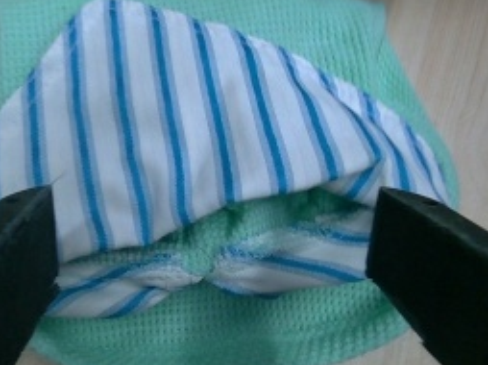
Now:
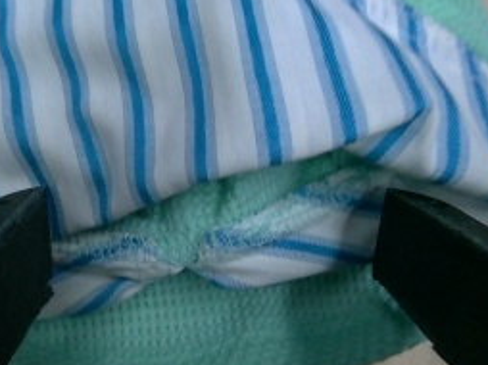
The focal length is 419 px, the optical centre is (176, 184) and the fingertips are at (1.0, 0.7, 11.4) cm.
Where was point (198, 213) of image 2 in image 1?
[215, 235]
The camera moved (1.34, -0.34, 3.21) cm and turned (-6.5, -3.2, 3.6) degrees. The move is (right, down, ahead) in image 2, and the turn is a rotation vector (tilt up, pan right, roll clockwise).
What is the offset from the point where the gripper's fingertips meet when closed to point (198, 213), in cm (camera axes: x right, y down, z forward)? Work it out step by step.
In image 1: (215, 235)
Lens distortion: small
Without the rotation = (215, 235) rotated by (6.5, 3.2, -3.6) degrees = (240, 184)
Disparity in x = 240 - 198 = 42 px
Pixels from centre = 240 - 176 = 64 px
Depth = (focal length * move right - pixels from centre * move ahead) / disparity = (419 * 1.34 - 64 * 3.21) / 42 = (561.46 - 205.44) / 42 = 356.02 / 42 = 8.5 cm
Right of the camera = (x - centre x) * depth / focal length = (198 - 176) * 8.5 / 419 = 0.4 cm
Down from the camera = (y - centre y) * depth / focal length = (213 - 184) * 8.5 / 419 = 0.6 cm
Offset = (right, down, depth) - fingertips = (0.4, 0.6, 8.5) - (1.0, 0.7, 11.4) = (-0.6, -0.1, -2.9) cm
Would closing now pinch that exact spot? maybe
